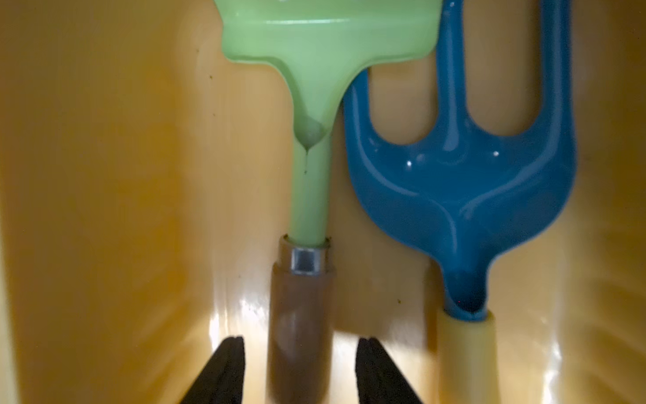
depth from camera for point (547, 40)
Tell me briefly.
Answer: Point (547, 40) has a depth from the camera of 0.091m.
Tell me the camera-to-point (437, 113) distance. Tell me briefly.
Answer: Point (437, 113) is at a depth of 0.101m.
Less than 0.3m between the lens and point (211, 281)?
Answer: yes
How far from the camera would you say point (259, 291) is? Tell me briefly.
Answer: Point (259, 291) lies at roughly 0.122m from the camera.
